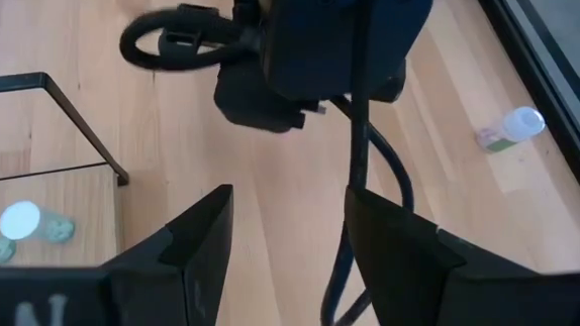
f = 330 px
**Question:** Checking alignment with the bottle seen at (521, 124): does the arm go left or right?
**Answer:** right

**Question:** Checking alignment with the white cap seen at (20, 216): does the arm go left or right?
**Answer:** left

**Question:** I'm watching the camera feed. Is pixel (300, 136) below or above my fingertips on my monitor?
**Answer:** above

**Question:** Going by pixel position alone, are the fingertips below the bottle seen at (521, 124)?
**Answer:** yes

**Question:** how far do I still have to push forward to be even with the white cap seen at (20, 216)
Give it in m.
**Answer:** approximately 0.100 m

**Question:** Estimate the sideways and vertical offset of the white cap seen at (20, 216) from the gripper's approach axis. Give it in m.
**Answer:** left by 0.177 m, then down by 0.072 m

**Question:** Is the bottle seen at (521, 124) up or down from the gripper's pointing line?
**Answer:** down

